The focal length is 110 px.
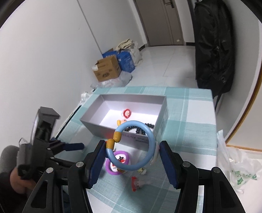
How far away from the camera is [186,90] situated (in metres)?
0.29

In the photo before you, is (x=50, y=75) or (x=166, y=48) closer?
(x=50, y=75)

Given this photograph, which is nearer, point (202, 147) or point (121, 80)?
point (202, 147)

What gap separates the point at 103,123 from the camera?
29.9cm

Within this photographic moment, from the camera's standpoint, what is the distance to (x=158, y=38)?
2.07 metres

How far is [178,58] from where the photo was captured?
4.708 feet

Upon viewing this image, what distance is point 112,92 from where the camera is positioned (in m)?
0.41

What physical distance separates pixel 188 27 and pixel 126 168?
8.179 ft

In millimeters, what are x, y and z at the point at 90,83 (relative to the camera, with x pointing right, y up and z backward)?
(-488, 288, -1246)

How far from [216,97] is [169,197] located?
613 millimetres

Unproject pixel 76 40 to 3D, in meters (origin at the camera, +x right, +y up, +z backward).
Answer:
(-0.610, 0.748, -0.954)

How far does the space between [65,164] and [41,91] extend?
976 millimetres

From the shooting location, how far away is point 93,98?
1.374 feet

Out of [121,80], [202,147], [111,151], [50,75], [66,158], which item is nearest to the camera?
[111,151]

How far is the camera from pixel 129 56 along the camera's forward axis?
1.36 m

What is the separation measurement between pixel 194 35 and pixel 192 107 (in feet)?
1.32

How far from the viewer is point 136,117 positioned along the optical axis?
275 mm
